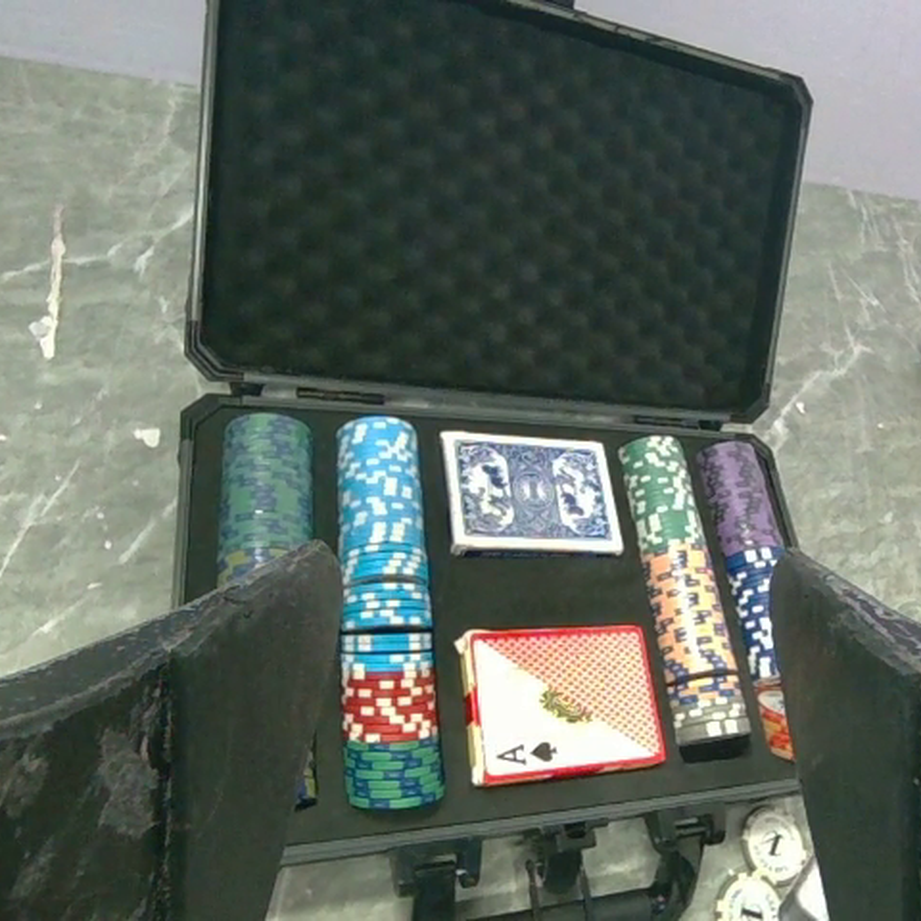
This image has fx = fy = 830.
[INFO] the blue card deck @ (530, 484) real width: 8.9cm.
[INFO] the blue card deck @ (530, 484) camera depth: 42.8cm.
